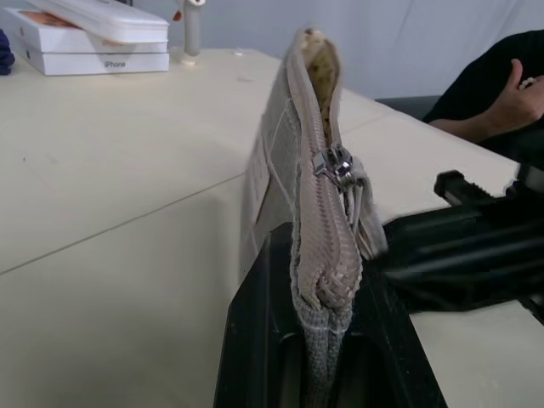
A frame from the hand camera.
Which sits further from the lens, point column 475, row 212 or point column 136, row 206?
Point column 136, row 206
Find the distance between point column 44, row 238 and the camera. I need it in meters.
0.208m
What margin of depth does point column 186, row 46 have over point column 155, row 36 (meters)?
0.132m
distance camera point column 109, row 48
I need it in meters.
0.454m
How far into the scene is point column 25, row 277, counting from the camera (meters)?
0.182m
Point column 475, row 212 to point column 109, row 48, how far (meters)?
0.499m
Let me check the distance from point column 155, row 36 to point column 44, row 238. I need it in meters.
0.344m
